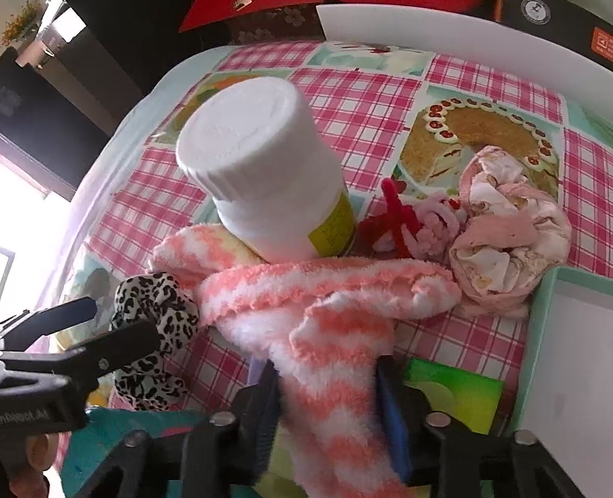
Of the surface at 256,40 and the scrunchie at 156,321, nearest the camera position is the scrunchie at 156,321.
The z-distance from the camera to the sock at 321,311 is 0.107 meters.
With the bottle at 268,169 set to zero depth, the surface at 461,187 sits at 0.059 meters.
In the real scene, the surface at 349,240 and the crumpled pale pink cloth at 506,243 are separated by 0.082 meters, point to point.
The extra depth of the surface at 117,267 over the surface at 349,240 is 0.069 meters.
In this photo, of the surface at 120,222 and the crumpled pale pink cloth at 506,243, the more distant one is the surface at 120,222.
Measured from the camera, the surface at 254,397 is 0.085 meters away.
The distance of the surface at 169,391 from the sock at 321,311 is about 0.110 meters.
